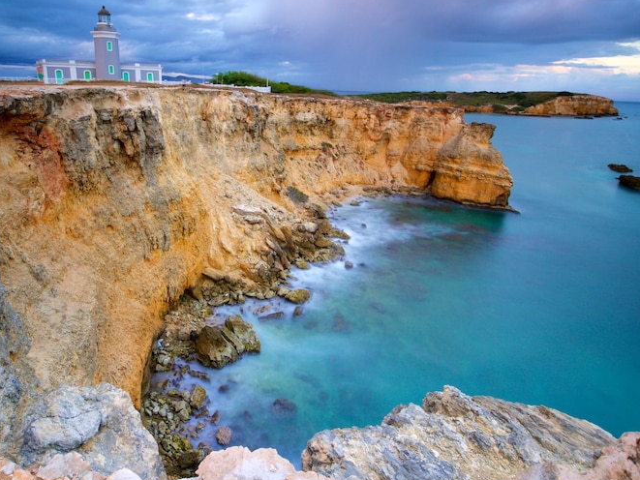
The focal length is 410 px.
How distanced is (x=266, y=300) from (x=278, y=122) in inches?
721

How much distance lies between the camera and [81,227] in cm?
1259

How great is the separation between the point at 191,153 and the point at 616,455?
19.7 m

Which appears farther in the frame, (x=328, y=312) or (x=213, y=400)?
(x=328, y=312)

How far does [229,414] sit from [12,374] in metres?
7.63

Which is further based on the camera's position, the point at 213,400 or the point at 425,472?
the point at 213,400

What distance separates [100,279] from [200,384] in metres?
5.15

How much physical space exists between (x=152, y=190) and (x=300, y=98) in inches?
980

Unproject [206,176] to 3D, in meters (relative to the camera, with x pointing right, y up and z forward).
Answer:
(-6.10, 3.40, 21.50)

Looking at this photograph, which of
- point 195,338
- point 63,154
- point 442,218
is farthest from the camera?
point 442,218

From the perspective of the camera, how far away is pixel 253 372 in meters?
15.6

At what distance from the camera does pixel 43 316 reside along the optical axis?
9670 mm

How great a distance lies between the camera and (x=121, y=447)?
6.46m

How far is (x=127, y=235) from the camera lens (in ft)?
46.8

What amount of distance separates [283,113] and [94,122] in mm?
22034

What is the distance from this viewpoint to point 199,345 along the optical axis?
612 inches

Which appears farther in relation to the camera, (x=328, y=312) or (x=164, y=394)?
(x=328, y=312)

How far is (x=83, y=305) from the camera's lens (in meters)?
11.1

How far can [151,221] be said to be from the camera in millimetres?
15503

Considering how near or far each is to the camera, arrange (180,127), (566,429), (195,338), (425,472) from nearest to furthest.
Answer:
(425,472) < (566,429) < (195,338) < (180,127)

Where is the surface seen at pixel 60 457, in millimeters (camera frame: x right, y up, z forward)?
(-3123, -2617, 4645)

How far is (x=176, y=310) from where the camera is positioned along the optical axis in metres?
17.1

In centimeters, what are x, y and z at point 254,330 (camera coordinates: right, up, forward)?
(-281, -381, 1712)
